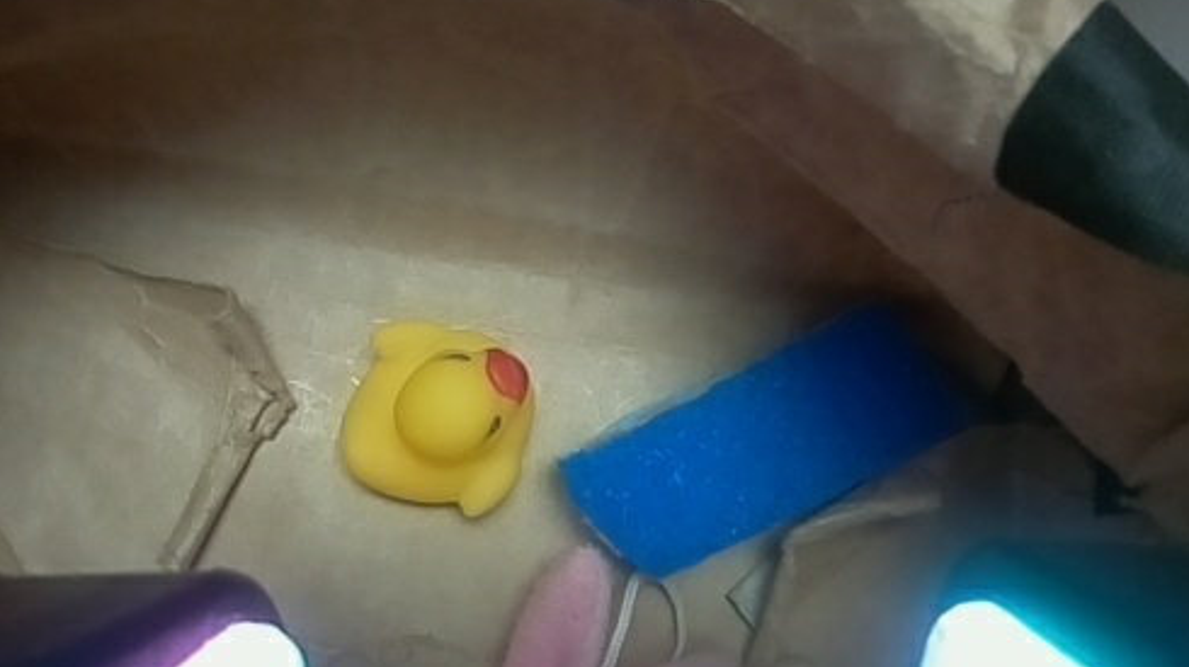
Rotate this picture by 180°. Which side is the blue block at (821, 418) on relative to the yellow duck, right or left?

left

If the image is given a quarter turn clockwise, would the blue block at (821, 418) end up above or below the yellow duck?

below

